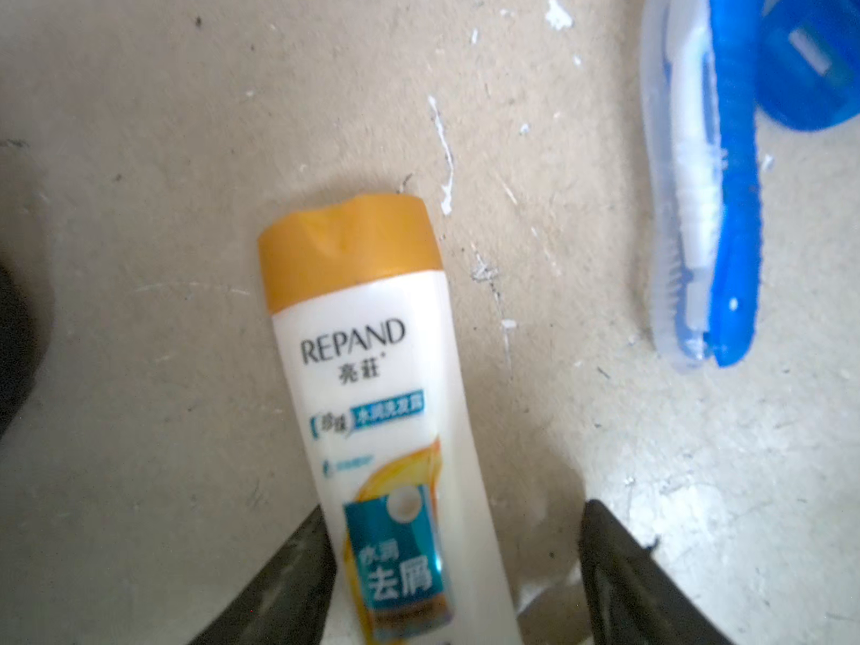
Q1. How far must I translate sideways so my jaws align with the white bottle?
A1. 0.02 m to the left

